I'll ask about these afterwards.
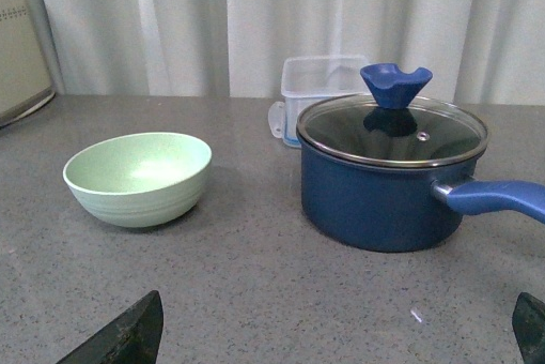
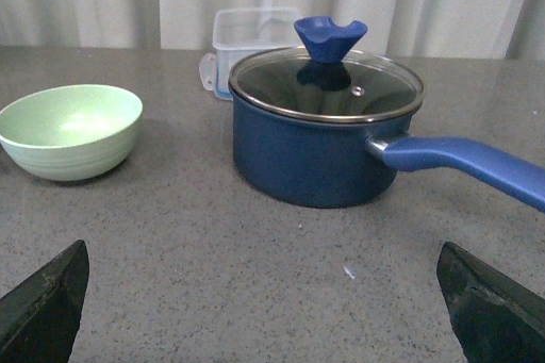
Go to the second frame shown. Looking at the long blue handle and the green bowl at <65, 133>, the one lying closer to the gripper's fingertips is the long blue handle.
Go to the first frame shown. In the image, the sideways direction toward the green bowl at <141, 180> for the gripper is left.
